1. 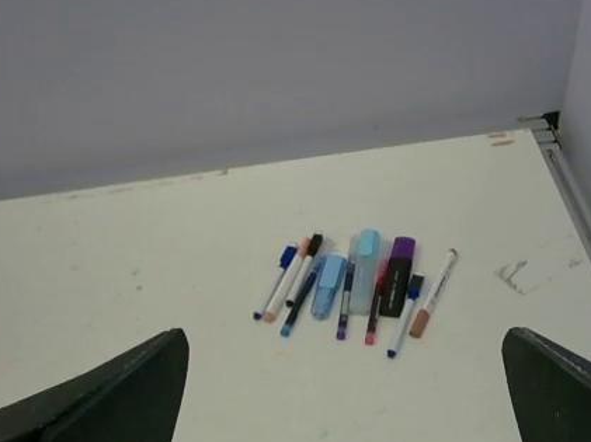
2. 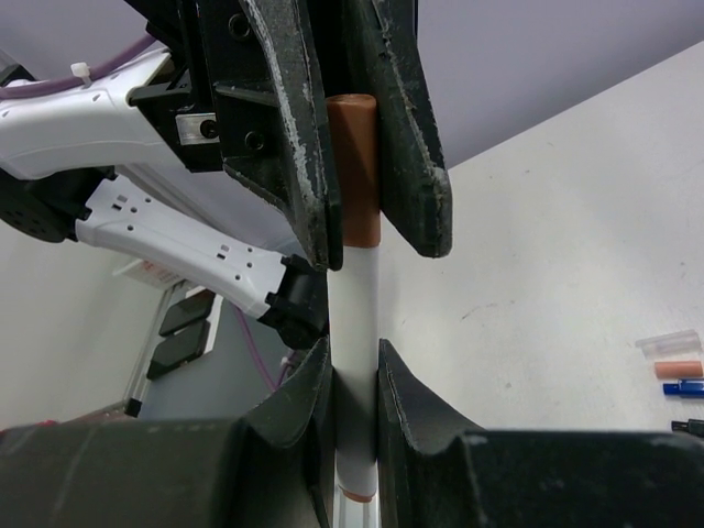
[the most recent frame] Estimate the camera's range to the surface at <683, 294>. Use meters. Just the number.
0.366
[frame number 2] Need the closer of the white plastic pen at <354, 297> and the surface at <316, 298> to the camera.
white plastic pen at <354, 297>
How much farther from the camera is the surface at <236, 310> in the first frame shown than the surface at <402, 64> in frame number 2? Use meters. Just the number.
0.567
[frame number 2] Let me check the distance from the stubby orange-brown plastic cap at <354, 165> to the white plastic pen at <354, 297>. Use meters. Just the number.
0.034
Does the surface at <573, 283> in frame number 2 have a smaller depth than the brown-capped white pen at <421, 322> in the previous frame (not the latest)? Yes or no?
yes
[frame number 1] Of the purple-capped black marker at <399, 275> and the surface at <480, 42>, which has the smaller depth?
purple-capped black marker at <399, 275>
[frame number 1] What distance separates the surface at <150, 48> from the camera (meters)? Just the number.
0.736
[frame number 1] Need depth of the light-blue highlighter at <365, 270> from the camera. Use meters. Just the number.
0.627
